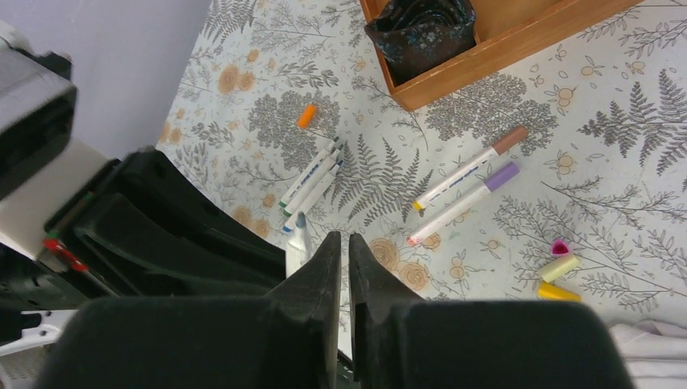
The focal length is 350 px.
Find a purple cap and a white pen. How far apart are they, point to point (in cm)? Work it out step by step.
Purple cap: at (509, 170), depth ≈ 31.1 cm
White pen: at (327, 150), depth ≈ 41.3 cm
Gap in the image plane ≈ 17.0 cm
Depth gap = 41.3 - 31.1 = 10.2 cm
Total distance = √(gap in the image plane² + depth gap²) = √(17.0² + 10.2²) = 19.8 cm
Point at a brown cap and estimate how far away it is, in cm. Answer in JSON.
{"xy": [518, 134], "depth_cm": 31.1}
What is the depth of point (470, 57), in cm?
30.3
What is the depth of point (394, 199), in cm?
37.2
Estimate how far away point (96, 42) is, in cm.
52.5
